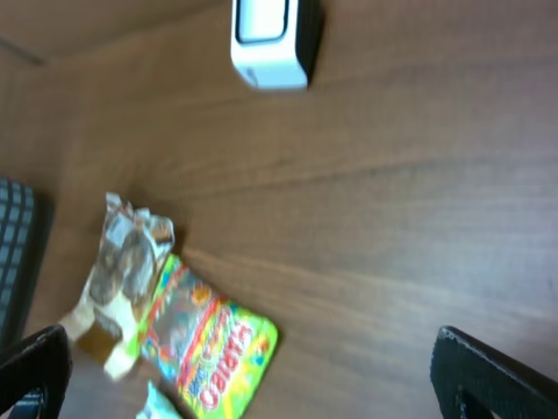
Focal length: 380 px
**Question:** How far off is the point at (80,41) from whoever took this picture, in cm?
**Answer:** 77.0cm

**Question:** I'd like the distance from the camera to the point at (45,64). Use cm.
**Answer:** 84.1cm

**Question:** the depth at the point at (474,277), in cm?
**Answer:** 33.1cm

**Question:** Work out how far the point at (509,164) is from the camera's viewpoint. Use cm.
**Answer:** 33.6cm

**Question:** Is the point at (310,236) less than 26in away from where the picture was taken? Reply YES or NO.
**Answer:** YES

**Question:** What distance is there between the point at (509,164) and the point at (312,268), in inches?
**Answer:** 8.0in

